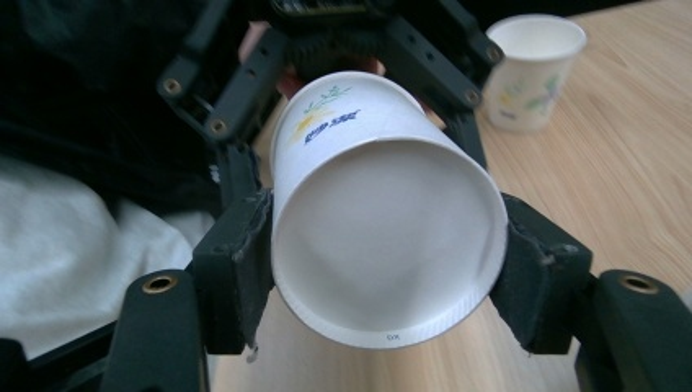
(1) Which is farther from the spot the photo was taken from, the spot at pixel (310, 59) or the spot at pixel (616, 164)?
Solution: The spot at pixel (616, 164) is more distant.
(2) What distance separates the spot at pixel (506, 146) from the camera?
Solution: Roughly 0.318 m from the viewpoint.
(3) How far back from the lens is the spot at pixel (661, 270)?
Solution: Around 0.223 m.
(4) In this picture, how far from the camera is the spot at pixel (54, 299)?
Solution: I'd estimate 0.210 m.
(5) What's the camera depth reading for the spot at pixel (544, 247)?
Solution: Somewhere near 0.070 m.
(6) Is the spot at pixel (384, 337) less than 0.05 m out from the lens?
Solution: No
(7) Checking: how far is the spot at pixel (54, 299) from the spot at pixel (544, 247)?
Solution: 0.259 m or so.
